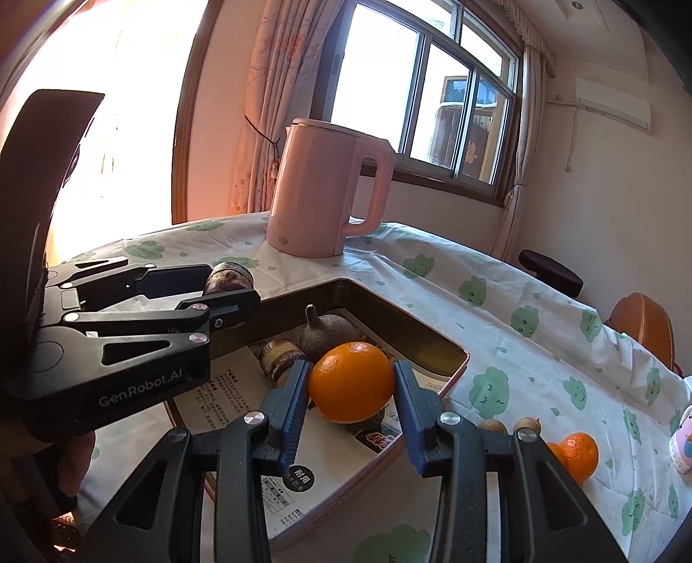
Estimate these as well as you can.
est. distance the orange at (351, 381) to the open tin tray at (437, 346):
13 cm
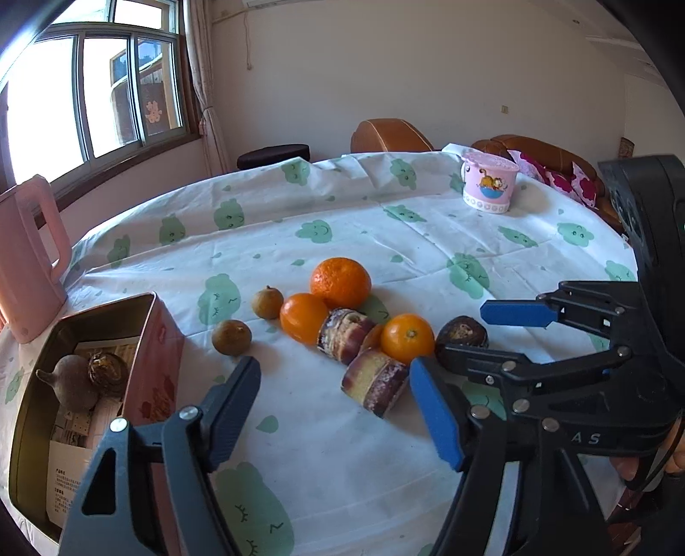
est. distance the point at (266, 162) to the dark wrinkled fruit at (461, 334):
196 cm
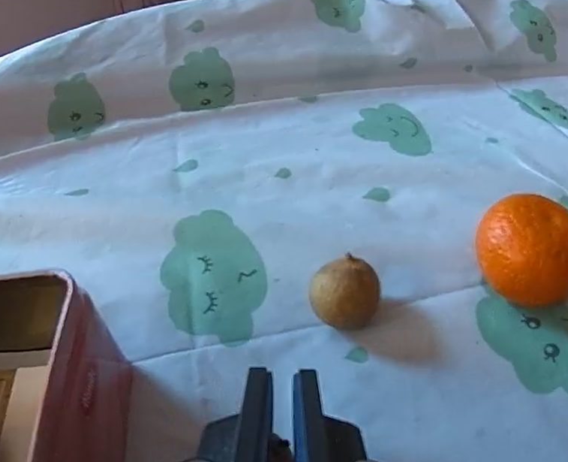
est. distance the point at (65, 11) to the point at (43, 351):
188 cm
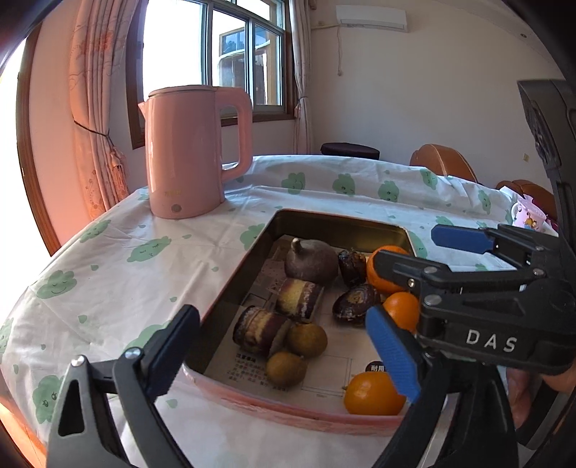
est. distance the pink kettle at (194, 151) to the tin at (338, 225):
24 cm
